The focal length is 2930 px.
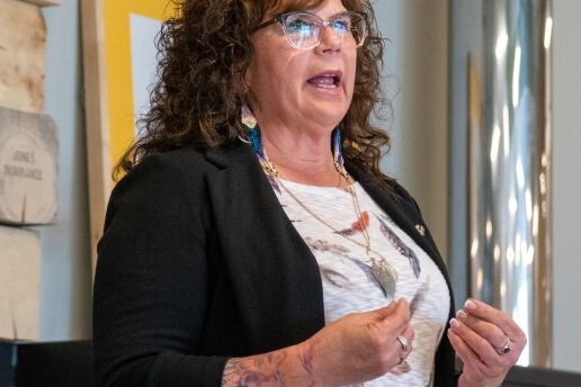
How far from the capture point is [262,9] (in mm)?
3782

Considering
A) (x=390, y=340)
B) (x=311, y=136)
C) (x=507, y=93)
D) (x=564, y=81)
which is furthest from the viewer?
(x=564, y=81)

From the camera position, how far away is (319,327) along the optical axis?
339cm

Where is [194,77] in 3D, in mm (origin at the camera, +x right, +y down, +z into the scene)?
(-124, -150, 3769)

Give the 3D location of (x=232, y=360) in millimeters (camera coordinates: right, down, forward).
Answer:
(-63, 183, 3204)

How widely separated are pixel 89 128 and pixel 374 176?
2413 mm

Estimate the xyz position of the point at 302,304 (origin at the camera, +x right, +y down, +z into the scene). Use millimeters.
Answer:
(14, 127, 3362)

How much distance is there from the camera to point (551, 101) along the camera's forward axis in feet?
26.7

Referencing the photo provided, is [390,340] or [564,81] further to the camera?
[564,81]

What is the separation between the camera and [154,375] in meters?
3.18

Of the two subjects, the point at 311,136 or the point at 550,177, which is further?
the point at 550,177

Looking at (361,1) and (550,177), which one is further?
(550,177)

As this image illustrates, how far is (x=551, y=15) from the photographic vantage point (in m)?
8.16

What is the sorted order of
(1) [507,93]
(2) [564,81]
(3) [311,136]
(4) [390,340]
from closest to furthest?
(4) [390,340]
(3) [311,136]
(1) [507,93]
(2) [564,81]

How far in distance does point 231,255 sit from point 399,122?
526 centimetres

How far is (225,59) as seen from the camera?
379 cm

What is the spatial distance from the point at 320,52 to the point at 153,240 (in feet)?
1.75

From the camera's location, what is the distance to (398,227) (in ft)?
12.6

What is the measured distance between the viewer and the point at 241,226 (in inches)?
135

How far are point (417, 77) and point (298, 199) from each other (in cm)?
505

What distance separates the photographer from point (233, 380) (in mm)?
3165

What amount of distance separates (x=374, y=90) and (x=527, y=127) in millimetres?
3787

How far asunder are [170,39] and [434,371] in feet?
2.17
